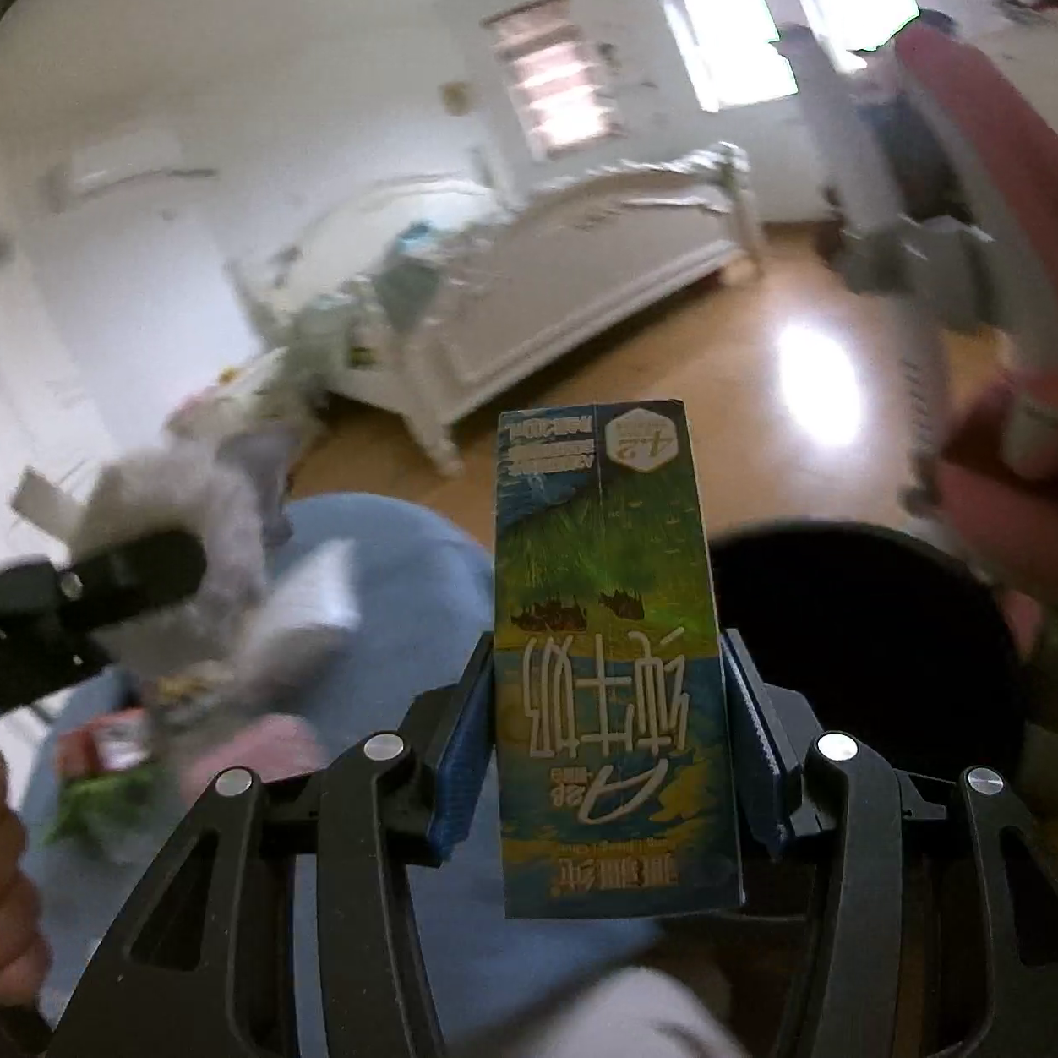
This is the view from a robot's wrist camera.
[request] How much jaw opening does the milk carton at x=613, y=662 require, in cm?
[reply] 4.5 cm
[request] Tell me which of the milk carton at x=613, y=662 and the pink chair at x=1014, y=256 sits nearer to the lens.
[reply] the milk carton
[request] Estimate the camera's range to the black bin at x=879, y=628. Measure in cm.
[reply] 32.8 cm
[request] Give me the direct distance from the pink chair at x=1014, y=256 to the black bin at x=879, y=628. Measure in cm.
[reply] 27.8 cm
